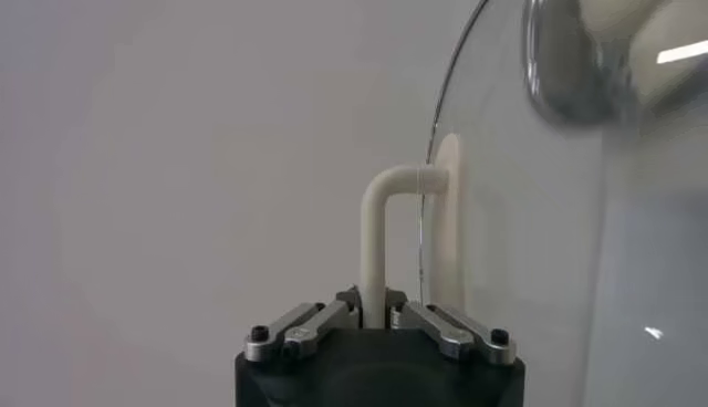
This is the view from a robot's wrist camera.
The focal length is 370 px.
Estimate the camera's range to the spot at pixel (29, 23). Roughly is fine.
The spot at pixel (29, 23) sits about 0.55 m away.

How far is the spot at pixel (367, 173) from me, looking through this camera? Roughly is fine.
I'd estimate 0.52 m.

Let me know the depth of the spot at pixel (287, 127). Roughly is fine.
0.53 m from the camera.

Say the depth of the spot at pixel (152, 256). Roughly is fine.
Maybe 0.53 m.

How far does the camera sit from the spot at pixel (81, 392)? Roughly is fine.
0.52 m, roughly.

